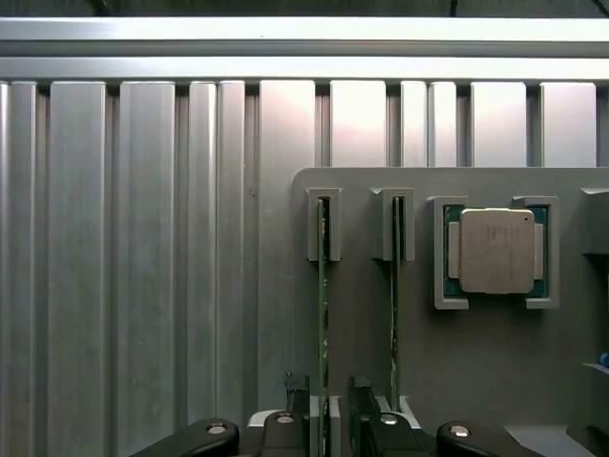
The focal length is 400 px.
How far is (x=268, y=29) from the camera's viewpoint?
0.226m

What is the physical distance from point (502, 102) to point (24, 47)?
273 millimetres

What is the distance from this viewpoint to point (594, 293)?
0.694 feet

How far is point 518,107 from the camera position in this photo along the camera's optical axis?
22.3 centimetres

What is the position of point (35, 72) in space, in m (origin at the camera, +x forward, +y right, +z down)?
(0.226, -0.152, -0.088)

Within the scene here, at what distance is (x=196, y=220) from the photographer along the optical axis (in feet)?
0.729

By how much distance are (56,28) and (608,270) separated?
331 millimetres

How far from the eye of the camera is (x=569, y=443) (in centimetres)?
19.6

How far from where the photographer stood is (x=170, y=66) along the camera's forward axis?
8.88 inches

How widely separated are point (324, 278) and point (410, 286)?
0.049 metres

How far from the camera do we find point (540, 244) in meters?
0.200

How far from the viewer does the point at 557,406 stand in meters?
0.210

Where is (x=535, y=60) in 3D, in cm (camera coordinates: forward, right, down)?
(22.4, 13.1, -9.6)

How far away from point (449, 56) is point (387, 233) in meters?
0.115

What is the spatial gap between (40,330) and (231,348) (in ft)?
0.356

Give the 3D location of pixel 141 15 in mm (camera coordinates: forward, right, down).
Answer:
(1085, -440, -576)

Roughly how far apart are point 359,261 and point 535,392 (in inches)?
4.72

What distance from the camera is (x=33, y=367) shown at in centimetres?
22.1
